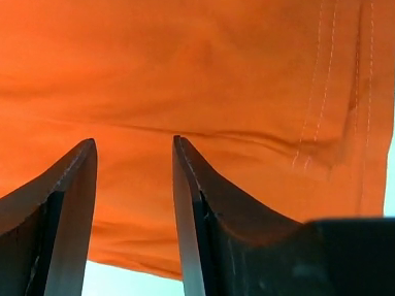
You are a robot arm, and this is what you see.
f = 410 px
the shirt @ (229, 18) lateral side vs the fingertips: right
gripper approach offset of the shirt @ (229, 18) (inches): 3.2
